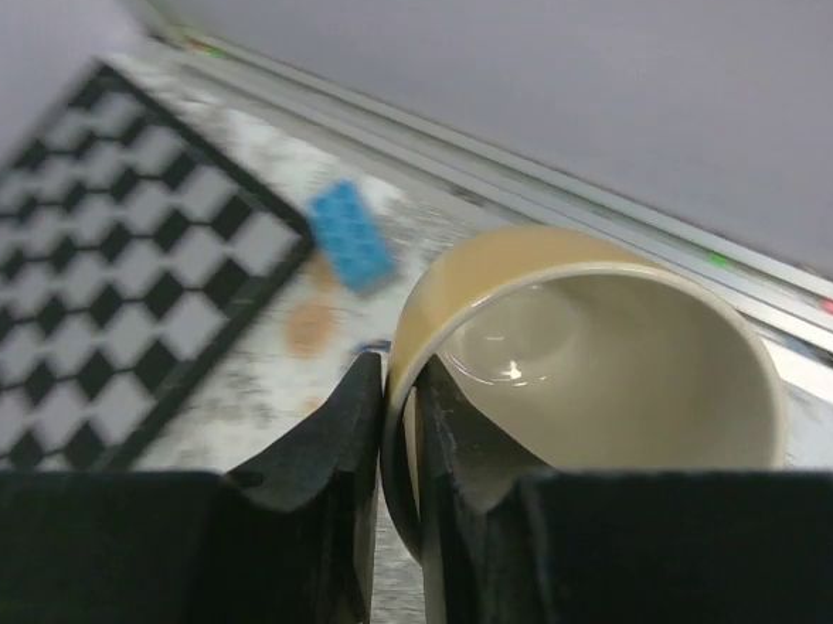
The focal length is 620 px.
Tip to tip, the blue brick measures about 0.067 meters.
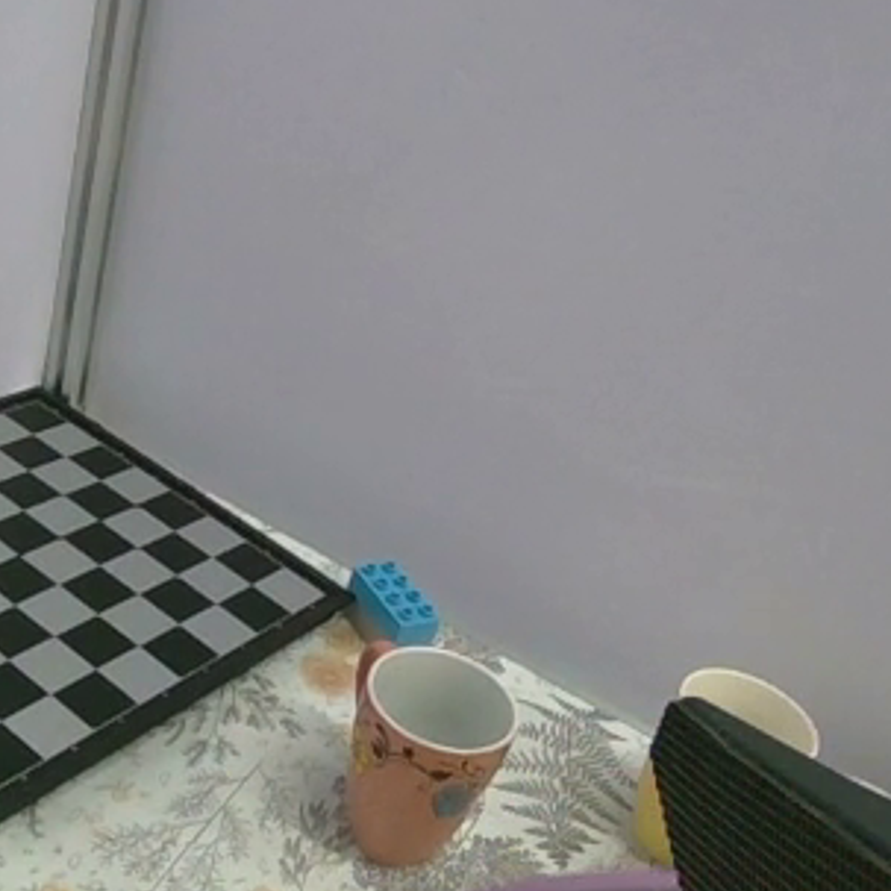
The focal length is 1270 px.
Tip to tip, the pink mug measures about 0.114 meters.
